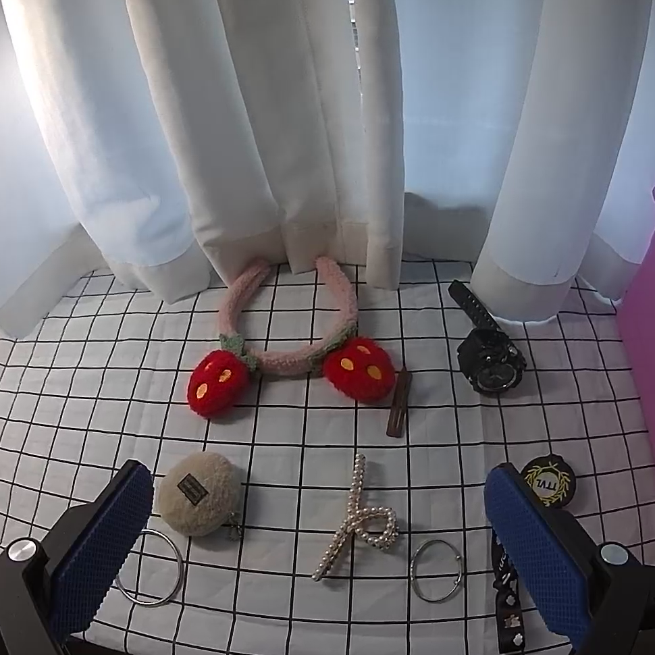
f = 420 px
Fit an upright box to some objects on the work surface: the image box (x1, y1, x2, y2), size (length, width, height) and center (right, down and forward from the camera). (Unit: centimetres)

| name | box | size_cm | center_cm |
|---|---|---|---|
| pearl hair clip | [312, 453, 398, 581] | [11.1, 5.3, 3.1] | [3.1, 15.8, 30.9] |
| pink strawberry headband | [188, 257, 394, 417] | [19.0, 17.7, 3.6] | [-3.8, 0.5, 42.5] |

